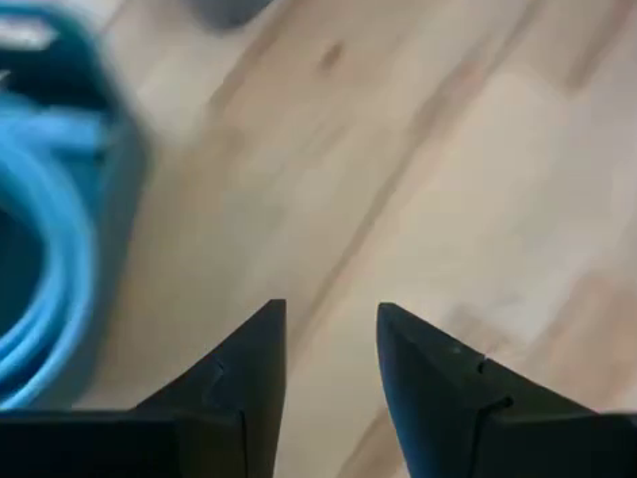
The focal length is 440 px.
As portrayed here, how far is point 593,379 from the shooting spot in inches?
8.56

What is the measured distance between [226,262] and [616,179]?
0.693 feet

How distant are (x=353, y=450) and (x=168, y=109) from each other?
0.719 feet

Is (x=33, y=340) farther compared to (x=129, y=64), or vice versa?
(x=129, y=64)

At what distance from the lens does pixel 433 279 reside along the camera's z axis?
0.761 feet

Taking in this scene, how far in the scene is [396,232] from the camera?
0.783 ft

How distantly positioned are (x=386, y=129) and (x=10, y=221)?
20.9 cm

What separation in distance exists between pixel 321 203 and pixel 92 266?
12.0cm

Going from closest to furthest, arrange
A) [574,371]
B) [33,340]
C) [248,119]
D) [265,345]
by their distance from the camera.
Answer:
[265,345] < [33,340] < [574,371] < [248,119]

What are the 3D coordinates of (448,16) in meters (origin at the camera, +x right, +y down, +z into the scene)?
(0.076, -0.131, 0.264)

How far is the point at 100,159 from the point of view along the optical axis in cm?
20.5

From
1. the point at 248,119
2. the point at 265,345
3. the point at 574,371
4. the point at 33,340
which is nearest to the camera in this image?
the point at 265,345

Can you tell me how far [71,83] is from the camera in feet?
0.764

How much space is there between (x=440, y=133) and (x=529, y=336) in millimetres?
117

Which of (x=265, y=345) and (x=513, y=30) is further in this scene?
(x=513, y=30)

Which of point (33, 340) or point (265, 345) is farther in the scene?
point (33, 340)

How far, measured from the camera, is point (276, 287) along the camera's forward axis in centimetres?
23.6

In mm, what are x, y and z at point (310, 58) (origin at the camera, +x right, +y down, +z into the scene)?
(-5, -108, 264)

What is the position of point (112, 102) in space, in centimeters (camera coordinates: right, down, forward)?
(-10.6, -7.0, 21.9)

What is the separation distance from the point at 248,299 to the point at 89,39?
145 millimetres

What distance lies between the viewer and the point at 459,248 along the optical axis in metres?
0.235

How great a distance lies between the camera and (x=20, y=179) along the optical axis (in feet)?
0.608

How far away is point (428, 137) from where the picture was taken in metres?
0.249
